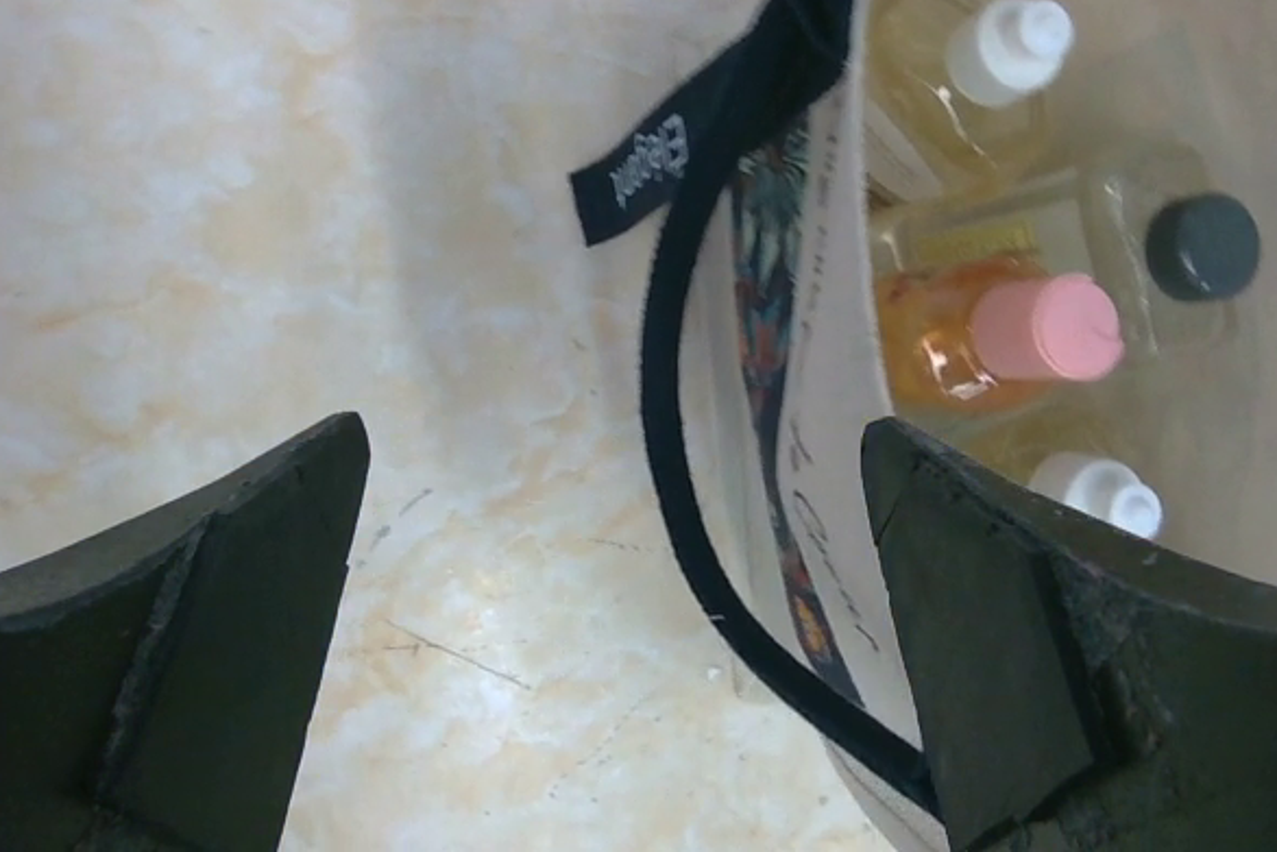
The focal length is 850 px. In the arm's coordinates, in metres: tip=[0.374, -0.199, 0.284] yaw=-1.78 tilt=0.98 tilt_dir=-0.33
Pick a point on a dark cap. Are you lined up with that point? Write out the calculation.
Dark cap: at (1201, 240)
Going straight down, the gripper lands at: (522, 421)
Error right in the picture ≈ 0.207 m
Error up in the picture ≈ 0.059 m
Picture right, in the arm's axes = (cos(yaw), sin(yaw)) = (cos(-1.78), sin(-1.78)) = (-0.208, -0.978)
Picture up, in the arm's axes = (-sin(yaw), cos(yaw)) = (0.978, -0.208)
Move = error right × picture right + error up × picture up = 0.207 × (-0.208, -0.978) + 0.059 × (0.978, -0.208) = (0.015, -0.215) m
New position = tip + move = (0.374, -0.199) + (0.015, -0.215) = (0.389, -0.414) m
Length of the move = √(0.015² + (-0.215)²) = 0.216 m
Lined up (within 0.02 m)? 0.216 ≥ 0.02, so no
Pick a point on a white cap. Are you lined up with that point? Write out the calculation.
White cap: at (1007, 51)
Going straight down, the gripper lands at: (522, 421)
Error right in the picture ≈ 0.137 m
Error up in the picture ≈ 0.116 m
Picture right, in the arm's axes = (cos(yaw), sin(yaw)) = (cos(-1.78), sin(-1.78)) = (-0.208, -0.978)
Picture up, in the arm's axes = (-sin(yaw), cos(yaw)) = (0.978, -0.208)
Move = error right × picture right + error up × picture up = 0.137 × (-0.208, -0.978) + 0.116 × (0.978, -0.208) = (0.085, -0.158) m
New position = tip + move = (0.374, -0.199) + (0.085, -0.158) = (0.459, -0.357) m
Length of the move = √(0.085² + (-0.158)²) = 0.179 m
Lined up (within 0.02 m)? 0.179 ≥ 0.02, so no
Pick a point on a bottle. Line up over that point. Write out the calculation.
Bottle: at (979, 338)
Going straight down, the gripper lands at: (522, 421)
Error right in the picture ≈ 0.133 m
Error up in the picture ≈ 0.027 m
Picture right, in the arm's axes = (cos(yaw), sin(yaw)) = (cos(-1.78), sin(-1.78)) = (-0.208, -0.978)
Picture up, in the arm's axes = (-sin(yaw), cos(yaw)) = (0.978, -0.208)
Move = error right × picture right + error up × picture up = 0.133 × (-0.208, -0.978) + 0.027 × (0.978, -0.208) = (-0.001, -0.136) m
New position = tip + move = (0.374, -0.199) + (-0.001, -0.136) = (0.373, -0.335) m
Length of the move = √((-0.001)² + (-0.136)²) = 0.136 m
Lined up to begin with (within 0.02 m)? 0.136 ≥ 0.02, so no
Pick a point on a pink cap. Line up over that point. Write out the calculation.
Pink cap: at (1038, 327)
Going straight down, the gripper lands at: (522, 421)
Error right in the picture ≈ 0.133 m
Error up in the picture ≈ 0.028 m
Picture right, in the arm's axes = (cos(yaw), sin(yaw)) = (cos(-1.78), sin(-1.78)) = (-0.208, -0.978)
Picture up, in the arm's axes = (-sin(yaw), cos(yaw)) = (0.978, -0.208)
Move = error right × picture right + error up × picture up = 0.133 × (-0.208, -0.978) + 0.028 × (0.978, -0.208) = (0.000, -0.136) m
New position = tip + move = (0.374, -0.199) + (0.000, -0.136) = (0.374, -0.335) m
Length of the move = √(0.000² + (-0.136)²) = 0.136 m
Lined up to begin with (within 0.02 m)? 0.136 ≥ 0.02, so no
